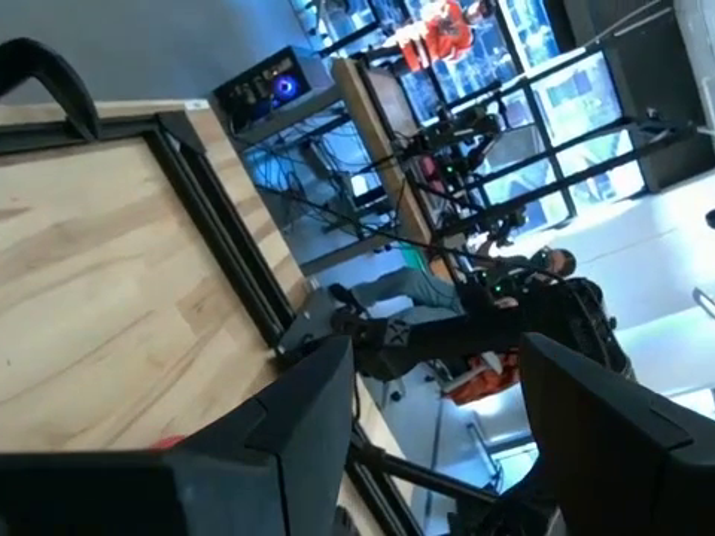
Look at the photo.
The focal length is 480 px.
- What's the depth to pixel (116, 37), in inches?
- 81.1 in
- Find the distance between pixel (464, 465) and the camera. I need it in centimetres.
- 399.7 cm
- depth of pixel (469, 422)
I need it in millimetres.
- 4620 mm
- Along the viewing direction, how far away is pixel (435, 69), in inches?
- 178.7 in
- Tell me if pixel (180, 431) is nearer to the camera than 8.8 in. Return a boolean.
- false
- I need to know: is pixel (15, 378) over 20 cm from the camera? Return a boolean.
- true
